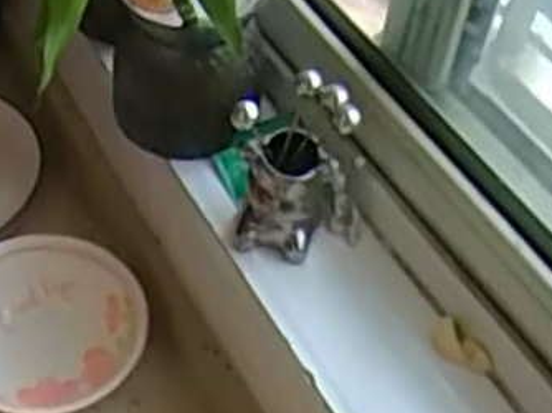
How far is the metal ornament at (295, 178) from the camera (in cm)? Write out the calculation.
Edges: (299, 72), (298, 263)
Actual size: about 12.0 cm
Size in pixels = sqrt((299 - 298)^2 + (263 - 72)^2) = 191 px
Focal length: about 1050 px
Depth = focal length * actual size / size in pixels = 1050 * 12.0 / 191 = 66.0 cm
